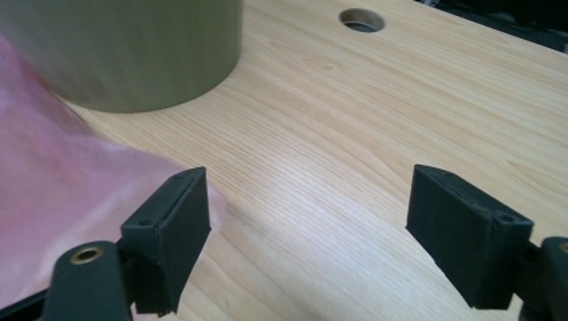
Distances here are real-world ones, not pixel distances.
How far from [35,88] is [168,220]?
9.34 inches

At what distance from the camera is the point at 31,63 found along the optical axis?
0.633ft

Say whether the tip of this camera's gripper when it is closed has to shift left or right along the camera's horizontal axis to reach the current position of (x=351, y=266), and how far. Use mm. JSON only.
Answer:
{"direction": "right", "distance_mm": 28}

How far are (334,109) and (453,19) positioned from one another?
0.22m

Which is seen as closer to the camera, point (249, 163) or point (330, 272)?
point (330, 272)

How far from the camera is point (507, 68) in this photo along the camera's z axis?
0.908ft

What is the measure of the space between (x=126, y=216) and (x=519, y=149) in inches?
10.79

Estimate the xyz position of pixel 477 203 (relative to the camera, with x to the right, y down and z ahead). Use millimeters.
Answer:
(48, 11, 71)

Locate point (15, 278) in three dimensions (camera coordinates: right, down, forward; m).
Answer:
(-0.131, 0.058, 0.142)

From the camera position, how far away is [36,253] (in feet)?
0.49

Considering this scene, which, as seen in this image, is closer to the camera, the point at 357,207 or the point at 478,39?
the point at 357,207

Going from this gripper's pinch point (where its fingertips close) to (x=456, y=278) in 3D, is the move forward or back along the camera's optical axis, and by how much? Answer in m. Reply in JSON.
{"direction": "back", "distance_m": 0.035}

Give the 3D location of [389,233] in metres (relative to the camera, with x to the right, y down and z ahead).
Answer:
(0.062, 0.043, 0.171)

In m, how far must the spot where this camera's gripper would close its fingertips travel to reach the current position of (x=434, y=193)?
0.04

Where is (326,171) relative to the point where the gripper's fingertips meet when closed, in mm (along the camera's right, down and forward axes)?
(20, 1, 81)

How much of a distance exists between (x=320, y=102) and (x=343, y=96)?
21 mm

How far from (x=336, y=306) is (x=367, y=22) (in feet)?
0.99

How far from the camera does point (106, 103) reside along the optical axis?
0.21 m

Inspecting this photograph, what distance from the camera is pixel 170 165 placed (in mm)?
188

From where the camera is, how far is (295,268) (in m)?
0.16

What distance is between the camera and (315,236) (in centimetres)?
16.7

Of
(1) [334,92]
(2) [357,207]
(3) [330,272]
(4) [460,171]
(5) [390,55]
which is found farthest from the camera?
(5) [390,55]

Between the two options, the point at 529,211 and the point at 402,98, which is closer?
the point at 529,211

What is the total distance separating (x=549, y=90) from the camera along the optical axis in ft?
0.85

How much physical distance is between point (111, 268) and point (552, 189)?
0.840 ft

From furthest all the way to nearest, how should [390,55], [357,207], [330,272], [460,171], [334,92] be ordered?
[390,55] → [334,92] → [460,171] → [357,207] → [330,272]

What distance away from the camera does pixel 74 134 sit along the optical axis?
7.82 inches
